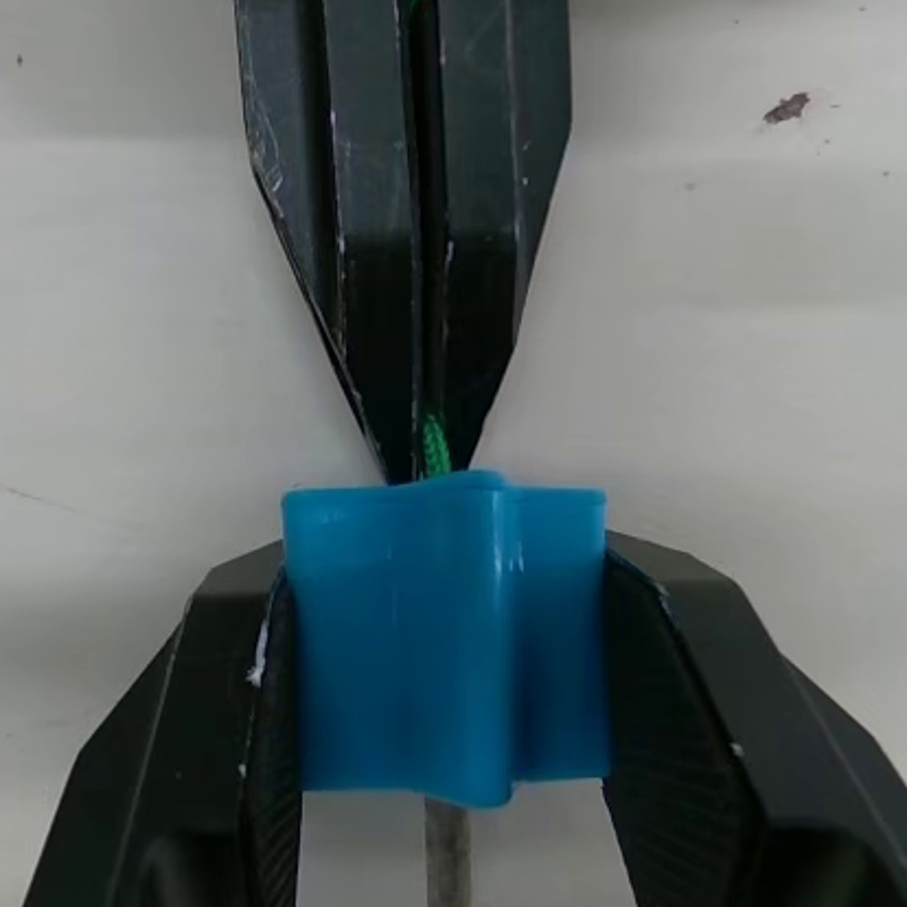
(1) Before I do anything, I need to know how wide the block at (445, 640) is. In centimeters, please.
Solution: about 2.8 cm
